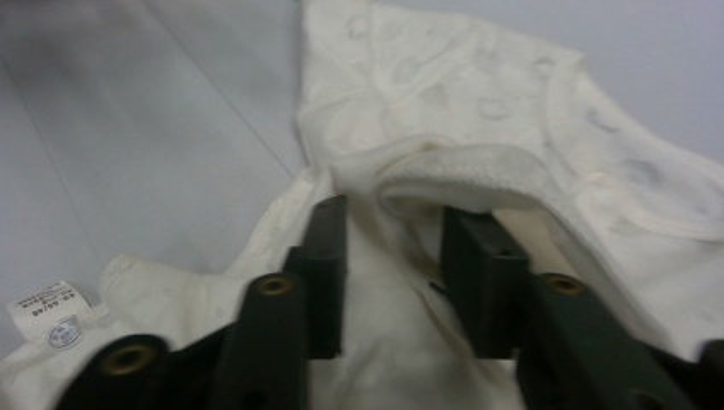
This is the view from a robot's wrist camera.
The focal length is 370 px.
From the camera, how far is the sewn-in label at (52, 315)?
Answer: approx. 0.154 meters
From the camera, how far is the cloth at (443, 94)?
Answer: approx. 0.201 meters
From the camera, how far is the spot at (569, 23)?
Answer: approx. 0.221 meters
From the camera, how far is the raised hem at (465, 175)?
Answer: approx. 0.091 meters
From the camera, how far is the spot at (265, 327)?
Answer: approx. 0.060 meters
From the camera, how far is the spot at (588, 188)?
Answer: approx. 0.169 meters
